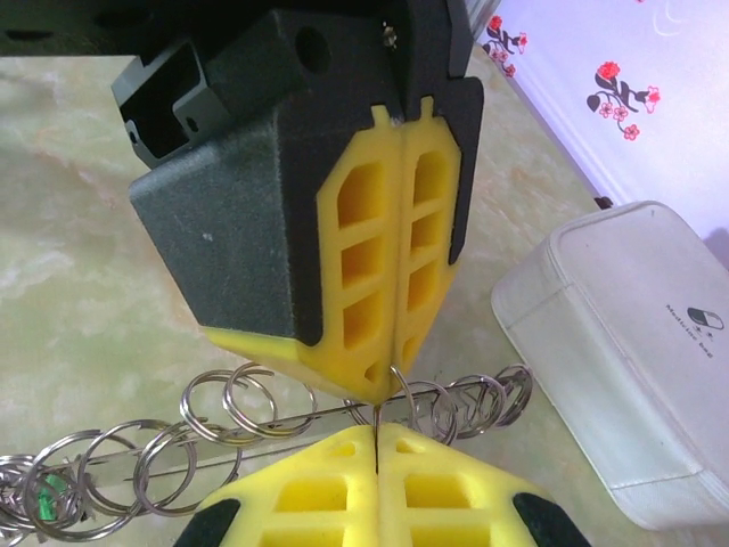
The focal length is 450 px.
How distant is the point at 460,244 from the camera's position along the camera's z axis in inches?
4.04

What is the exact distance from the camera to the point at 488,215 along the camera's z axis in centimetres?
50.8

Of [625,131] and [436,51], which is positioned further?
[625,131]

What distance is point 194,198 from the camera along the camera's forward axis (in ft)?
0.247

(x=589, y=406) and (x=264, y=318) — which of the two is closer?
(x=264, y=318)

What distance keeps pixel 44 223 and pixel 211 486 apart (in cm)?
22.1

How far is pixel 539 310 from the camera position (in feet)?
1.254

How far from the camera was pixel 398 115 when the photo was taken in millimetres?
73

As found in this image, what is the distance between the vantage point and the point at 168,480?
26.1 centimetres

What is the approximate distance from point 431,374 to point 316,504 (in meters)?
0.306

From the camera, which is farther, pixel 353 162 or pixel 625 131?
pixel 625 131

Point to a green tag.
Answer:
[46,497]

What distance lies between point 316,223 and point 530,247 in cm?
48.1

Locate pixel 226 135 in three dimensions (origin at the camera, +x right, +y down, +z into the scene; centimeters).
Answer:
(-2.1, -2.1, 6.6)

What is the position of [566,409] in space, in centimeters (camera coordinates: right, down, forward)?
(17.3, 11.7, 38.2)

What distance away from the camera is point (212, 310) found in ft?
0.287

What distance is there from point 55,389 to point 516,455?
332 mm

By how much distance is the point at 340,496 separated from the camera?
71 mm
